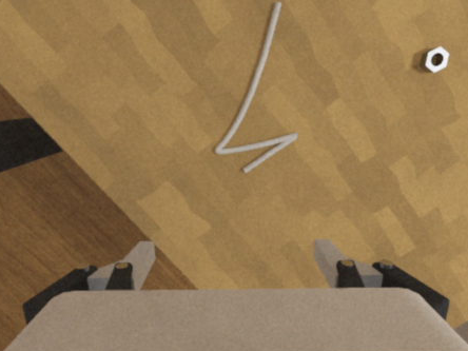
Move the end effector until it points at the nut — how far in each direction, sideways and vertical? right 19.8 cm, up 10.8 cm
As viewed from the wrist camera, by how much is the spot at pixel x=99, y=142 above or below the gripper's line? up 2.9 cm
whats the distance to the spot at pixel x=375, y=178 from the gripper fingers 24.4 cm
Guess how far the spot at pixel x=388, y=195 is from the lens. 33.4 cm
Should the TCP slide left or right to align with the spot at pixel x=388, y=195? right
